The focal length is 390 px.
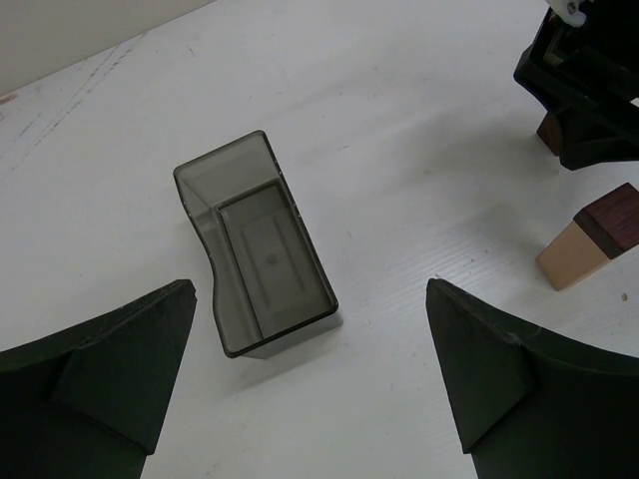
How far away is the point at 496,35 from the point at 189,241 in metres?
0.360

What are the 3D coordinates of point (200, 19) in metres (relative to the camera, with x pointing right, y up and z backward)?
(-0.146, 0.270, -0.463)

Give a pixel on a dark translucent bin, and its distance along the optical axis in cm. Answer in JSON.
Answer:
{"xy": [255, 259], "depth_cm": 33.8}

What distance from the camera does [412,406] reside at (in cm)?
27.8

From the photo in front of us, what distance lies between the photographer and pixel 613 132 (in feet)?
0.827

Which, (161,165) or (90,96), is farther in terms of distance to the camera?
(90,96)

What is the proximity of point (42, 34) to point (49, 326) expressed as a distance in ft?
1.066

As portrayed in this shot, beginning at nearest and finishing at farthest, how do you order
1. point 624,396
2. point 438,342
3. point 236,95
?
point 624,396, point 438,342, point 236,95

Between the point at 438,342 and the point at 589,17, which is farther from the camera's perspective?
the point at 589,17

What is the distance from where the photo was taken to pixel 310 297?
31.7cm

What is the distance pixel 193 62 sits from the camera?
0.439 meters

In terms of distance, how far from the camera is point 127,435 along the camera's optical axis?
0.101m

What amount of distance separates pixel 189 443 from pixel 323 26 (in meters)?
0.425

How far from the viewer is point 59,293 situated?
1.184 ft

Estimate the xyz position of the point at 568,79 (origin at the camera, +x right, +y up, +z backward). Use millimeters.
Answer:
(139, 93, -218)

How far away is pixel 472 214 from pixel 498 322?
243 mm

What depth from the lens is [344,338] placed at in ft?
0.993

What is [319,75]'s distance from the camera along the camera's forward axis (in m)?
0.402
